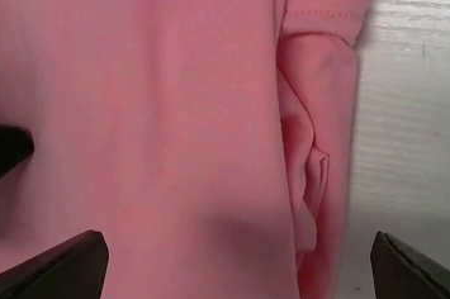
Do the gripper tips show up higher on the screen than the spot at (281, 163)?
No
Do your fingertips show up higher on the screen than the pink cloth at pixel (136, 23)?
No
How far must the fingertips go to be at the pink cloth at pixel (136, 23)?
Roughly 10.7 centimetres
